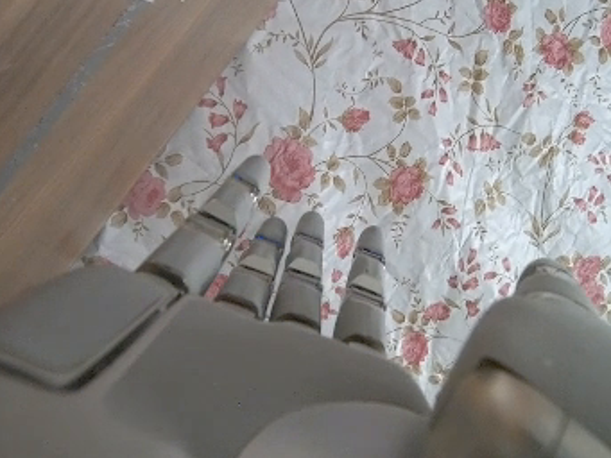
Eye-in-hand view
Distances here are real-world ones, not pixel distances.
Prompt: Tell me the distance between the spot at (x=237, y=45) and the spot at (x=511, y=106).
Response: ~0.424 meters

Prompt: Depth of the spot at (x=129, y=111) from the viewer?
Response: ~0.385 meters

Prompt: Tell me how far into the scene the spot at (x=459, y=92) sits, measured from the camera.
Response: ~0.599 meters

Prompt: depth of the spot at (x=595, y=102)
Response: ~0.625 meters

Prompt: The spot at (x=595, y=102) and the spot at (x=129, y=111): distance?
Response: ~0.692 meters

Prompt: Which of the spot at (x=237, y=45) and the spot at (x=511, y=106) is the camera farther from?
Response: the spot at (x=511, y=106)

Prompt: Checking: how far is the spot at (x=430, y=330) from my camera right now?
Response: ~0.615 meters

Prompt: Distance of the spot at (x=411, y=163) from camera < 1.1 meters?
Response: yep

